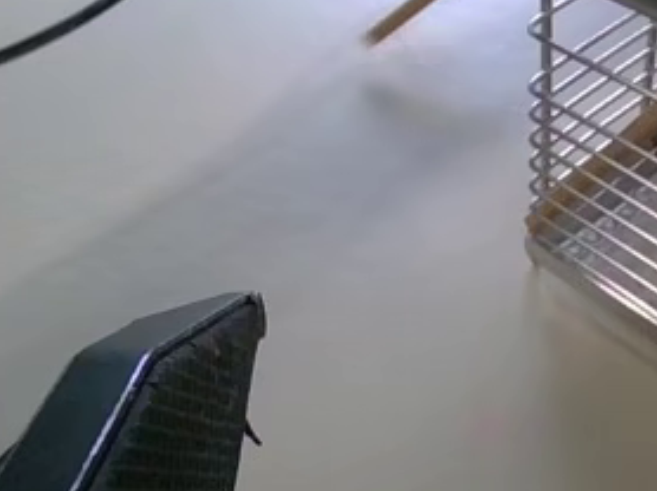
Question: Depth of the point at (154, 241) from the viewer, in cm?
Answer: 37.3 centimeters or so.

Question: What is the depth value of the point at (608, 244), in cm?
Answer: About 32.6 centimeters.

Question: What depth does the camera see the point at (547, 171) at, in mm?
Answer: About 309 millimeters from the camera.

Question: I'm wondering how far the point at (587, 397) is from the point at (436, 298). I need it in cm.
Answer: It's about 6.7 centimeters.

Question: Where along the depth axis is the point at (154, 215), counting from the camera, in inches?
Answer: About 15.1 inches from the camera.

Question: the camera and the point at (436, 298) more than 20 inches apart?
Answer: No.

